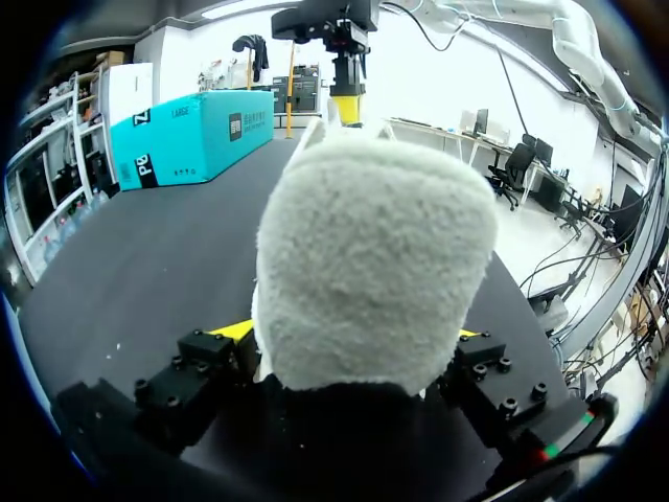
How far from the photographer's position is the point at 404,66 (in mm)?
2161

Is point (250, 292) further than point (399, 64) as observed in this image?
No

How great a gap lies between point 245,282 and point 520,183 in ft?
10.961

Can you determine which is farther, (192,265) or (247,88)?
(247,88)

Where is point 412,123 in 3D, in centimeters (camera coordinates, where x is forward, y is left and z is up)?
(221.1, -85.7, 143.7)

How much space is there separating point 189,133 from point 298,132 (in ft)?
9.632

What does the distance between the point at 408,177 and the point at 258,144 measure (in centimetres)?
57.6

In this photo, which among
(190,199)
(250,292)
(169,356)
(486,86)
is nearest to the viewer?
(169,356)

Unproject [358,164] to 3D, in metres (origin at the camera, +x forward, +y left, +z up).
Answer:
(0.044, -0.004, 0.017)

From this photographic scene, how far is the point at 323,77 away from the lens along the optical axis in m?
2.243

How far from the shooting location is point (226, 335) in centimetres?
7.5

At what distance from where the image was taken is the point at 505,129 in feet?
8.167

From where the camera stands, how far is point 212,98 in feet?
0.836

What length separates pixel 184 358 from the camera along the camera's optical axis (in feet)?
0.191

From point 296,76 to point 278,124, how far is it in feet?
2.571

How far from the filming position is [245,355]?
0.076 m

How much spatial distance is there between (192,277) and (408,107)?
3.272m

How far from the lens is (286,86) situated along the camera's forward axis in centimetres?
208.0

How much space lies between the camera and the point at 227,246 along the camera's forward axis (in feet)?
0.614

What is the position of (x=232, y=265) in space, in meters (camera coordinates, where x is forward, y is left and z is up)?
(0.168, 0.089, -0.016)

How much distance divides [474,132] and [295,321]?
344.5cm

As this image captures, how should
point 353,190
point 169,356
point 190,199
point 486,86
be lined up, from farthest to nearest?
point 486,86, point 190,199, point 169,356, point 353,190
